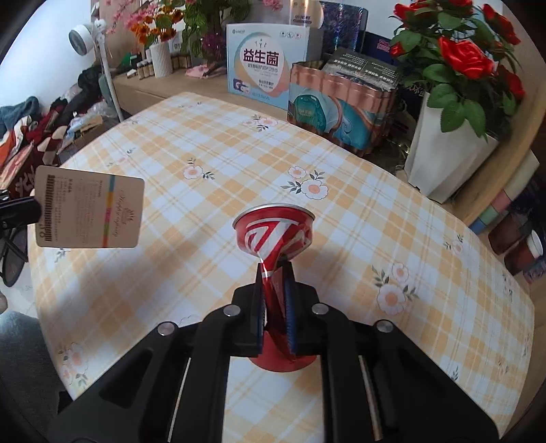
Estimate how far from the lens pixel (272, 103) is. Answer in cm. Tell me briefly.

I'd estimate 51.2 centimeters.

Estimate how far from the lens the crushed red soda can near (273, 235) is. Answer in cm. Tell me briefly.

I'd estimate 11.1 centimeters.

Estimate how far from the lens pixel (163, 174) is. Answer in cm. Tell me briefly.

I'd estimate 28.9 centimeters.

